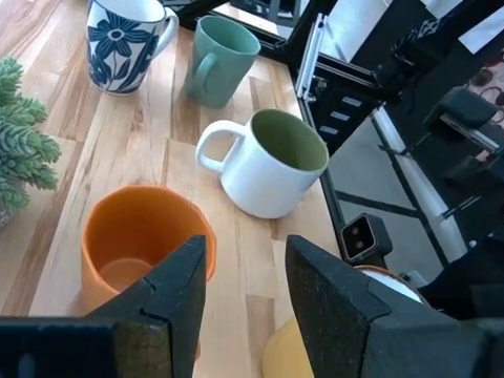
(1) Approach-axis distance from fingertips to the flower-pattern mug at x=131, y=25, please. Use cm.
Solution: 30.9 cm
(2) The white mug at x=274, y=163 on the left side of the tool? Yes or no?
Solution: no
(3) How deep is the green mug at x=225, y=51 relative to the fingertips, in the gripper's pointing direction? Use cm.
Solution: 36.4 cm
(4) Find the gripper-frame vertical offset from the pointing axis to the flower-pattern mug at x=131, y=25. Use cm.
Solution: up by 10.0 cm
(5) What is the remaining forward travel for the fingers to reach the orange mug at x=144, y=219? Use cm.
Solution: 14.5 cm
